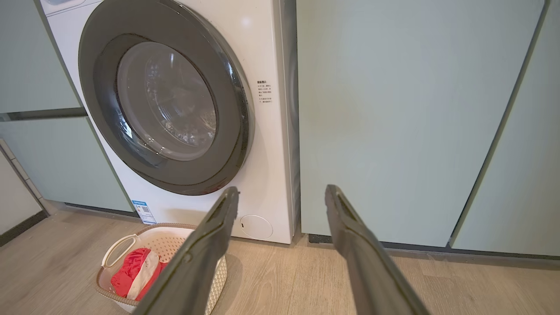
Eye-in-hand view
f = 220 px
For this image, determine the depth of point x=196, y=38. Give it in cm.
41.2 centimetres

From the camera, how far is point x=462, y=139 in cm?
43.4 centimetres

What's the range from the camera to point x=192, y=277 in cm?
6.4 centimetres

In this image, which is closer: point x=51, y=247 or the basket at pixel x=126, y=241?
the basket at pixel x=126, y=241

